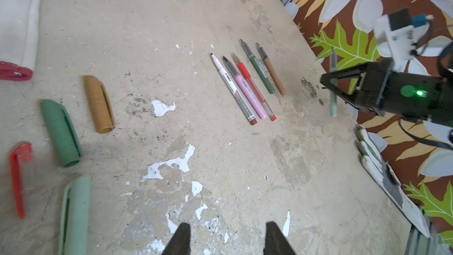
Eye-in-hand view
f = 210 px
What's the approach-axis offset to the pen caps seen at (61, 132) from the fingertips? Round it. Approx. 0.09 m.
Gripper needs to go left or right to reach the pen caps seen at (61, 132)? Going by the photo, left.
